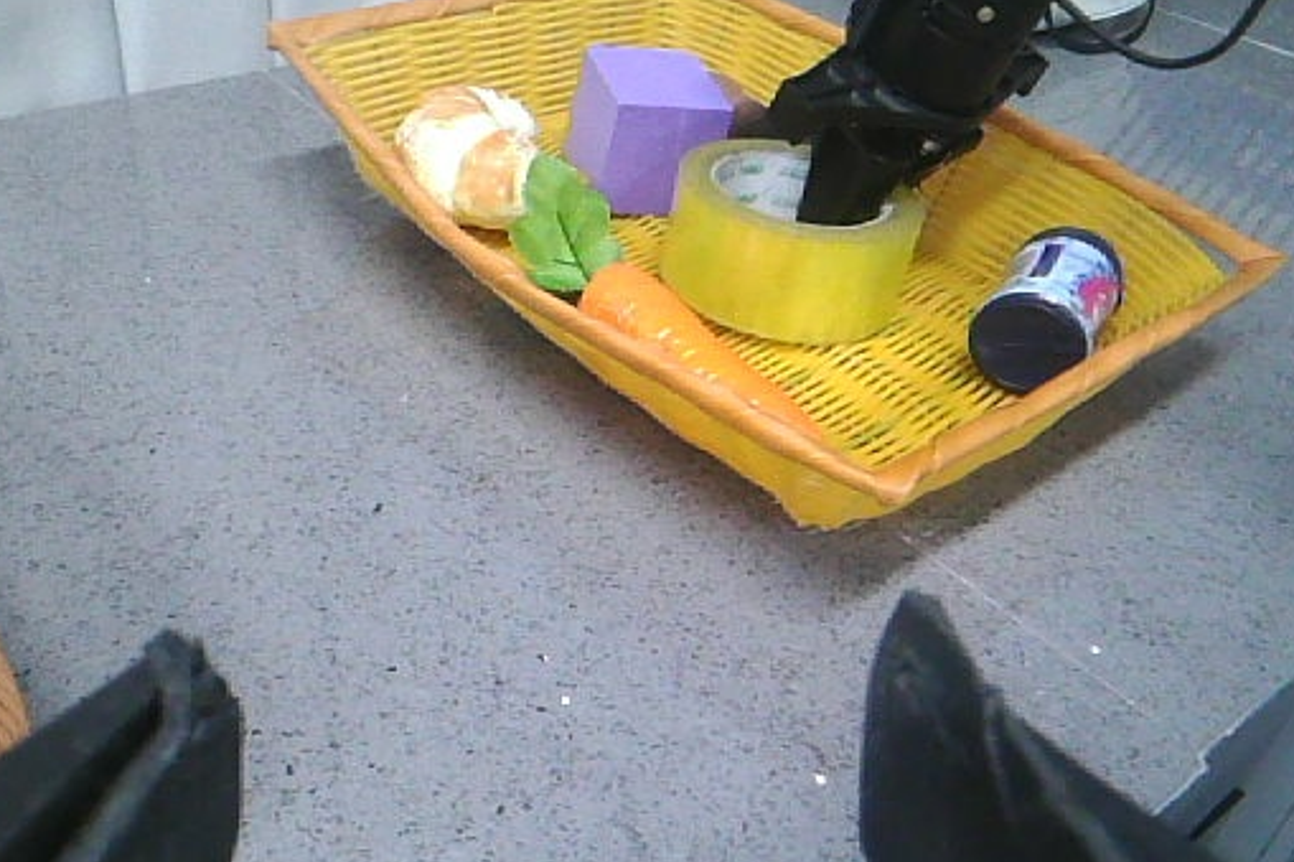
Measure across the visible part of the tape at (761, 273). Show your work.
Physical size ~ 10.3 cm
Opposite edges: (675, 211), (903, 276)
Size in the image = sqrt((903 - 675)**2 + (276 - 211)**2) = 237 px
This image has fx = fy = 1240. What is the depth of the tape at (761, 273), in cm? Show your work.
Depth = focal length * physical size / size in the image = 1240 * 10.3 / 237 = 53.9 cm
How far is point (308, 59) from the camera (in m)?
0.578
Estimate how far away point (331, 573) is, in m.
0.425
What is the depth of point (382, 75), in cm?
61.9
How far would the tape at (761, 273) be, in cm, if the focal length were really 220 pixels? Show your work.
Depth = focal length * physical size / size in the image = 220 * 10.3 / 237 = 9.6 cm
